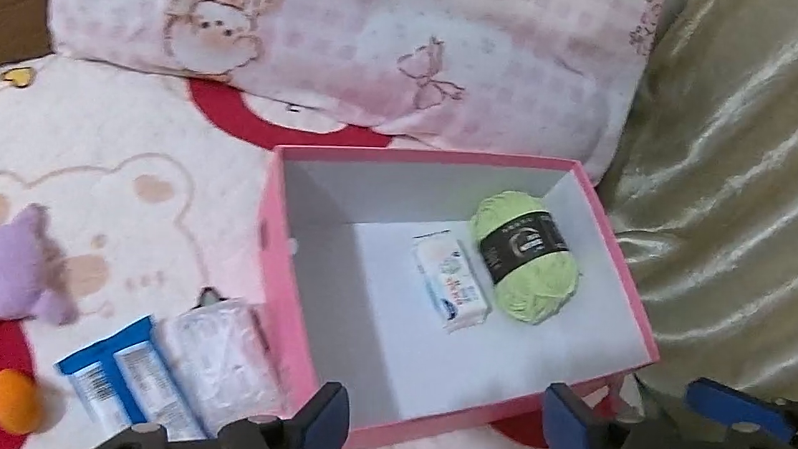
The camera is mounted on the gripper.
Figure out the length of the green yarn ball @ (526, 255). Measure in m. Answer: 0.122 m.
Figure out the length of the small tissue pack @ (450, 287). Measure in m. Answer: 0.093 m.
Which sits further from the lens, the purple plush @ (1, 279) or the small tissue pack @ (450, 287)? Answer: The small tissue pack.
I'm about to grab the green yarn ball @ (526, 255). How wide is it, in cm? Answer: 7.5 cm.
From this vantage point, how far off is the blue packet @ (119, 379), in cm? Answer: 32.0 cm.
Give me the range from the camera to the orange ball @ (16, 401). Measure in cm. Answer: 27.0 cm.
